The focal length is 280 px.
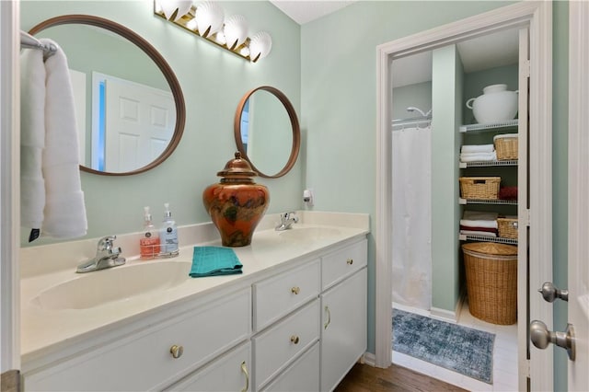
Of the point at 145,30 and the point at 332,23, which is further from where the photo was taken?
the point at 332,23

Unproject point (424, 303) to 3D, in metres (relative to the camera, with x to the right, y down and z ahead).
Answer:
(1.21, 0.99, 2.55)

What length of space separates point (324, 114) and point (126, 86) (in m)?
1.28

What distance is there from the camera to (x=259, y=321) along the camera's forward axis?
3.23 ft

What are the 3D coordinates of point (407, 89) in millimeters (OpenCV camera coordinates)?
(1378, -1299, 3373)

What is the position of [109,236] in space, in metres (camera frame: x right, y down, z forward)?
(-0.70, 0.16, 1.04)

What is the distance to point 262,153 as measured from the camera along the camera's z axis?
6.04 feet

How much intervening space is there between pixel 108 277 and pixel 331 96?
1716mm

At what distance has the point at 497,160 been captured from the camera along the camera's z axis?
7.89ft

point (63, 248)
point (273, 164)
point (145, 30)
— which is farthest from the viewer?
point (273, 164)

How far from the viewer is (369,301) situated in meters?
1.84

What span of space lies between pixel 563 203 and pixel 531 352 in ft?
2.40

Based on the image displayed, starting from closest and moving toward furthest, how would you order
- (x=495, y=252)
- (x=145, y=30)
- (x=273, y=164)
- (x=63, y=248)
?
(x=63, y=248), (x=145, y=30), (x=273, y=164), (x=495, y=252)

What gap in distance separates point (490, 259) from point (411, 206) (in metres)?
0.75

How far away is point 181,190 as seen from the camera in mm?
1363

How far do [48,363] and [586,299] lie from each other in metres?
0.97

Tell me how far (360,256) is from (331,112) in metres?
1.03

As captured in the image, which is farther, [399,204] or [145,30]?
[399,204]

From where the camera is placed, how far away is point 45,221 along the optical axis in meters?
0.68

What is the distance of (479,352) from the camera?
1917 mm

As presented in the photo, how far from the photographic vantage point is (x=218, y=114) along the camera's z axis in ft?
5.06

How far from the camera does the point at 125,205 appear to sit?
1.15 metres

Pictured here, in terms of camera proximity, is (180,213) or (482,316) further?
(482,316)
